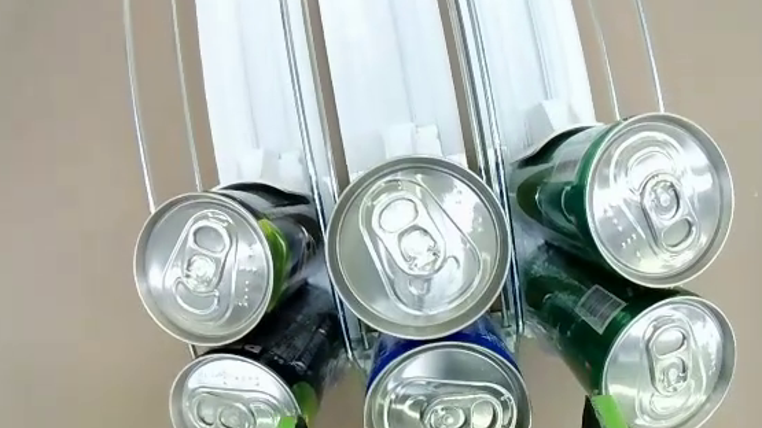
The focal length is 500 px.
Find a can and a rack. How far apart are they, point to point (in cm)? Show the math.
Can: at (418, 253), depth ≈ 13.5 cm
Rack: at (308, 110), depth ≈ 25.6 cm
Offset across the image ≈ 10.2 cm
Depth offset = 25.6 - 13.5 = 12.1 cm
Total distance = √(offset across the image² + depth offset²) = √(10.2² + 12.1²) = 15.8 cm
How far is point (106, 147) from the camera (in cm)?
26.7
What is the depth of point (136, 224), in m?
0.277
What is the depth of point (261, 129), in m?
0.258
